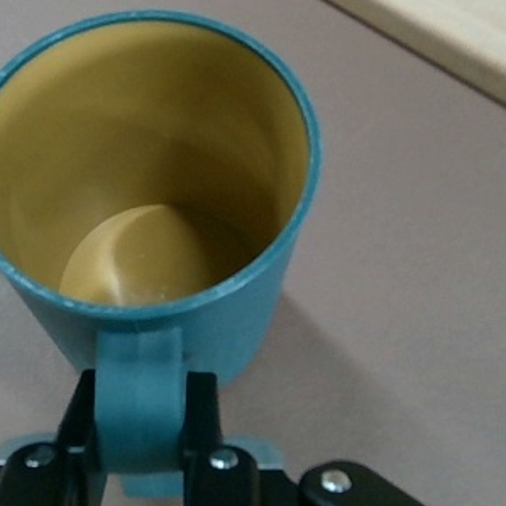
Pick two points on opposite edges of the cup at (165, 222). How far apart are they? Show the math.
Actual size ≈ 6.8 cm
Edges: (26, 302), (319, 136)
Size in pixels = √((319 - 26)² + (302 - 136)²) = 337 px
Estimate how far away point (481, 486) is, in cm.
19.9
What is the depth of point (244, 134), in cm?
16.9
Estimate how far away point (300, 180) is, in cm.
14.3
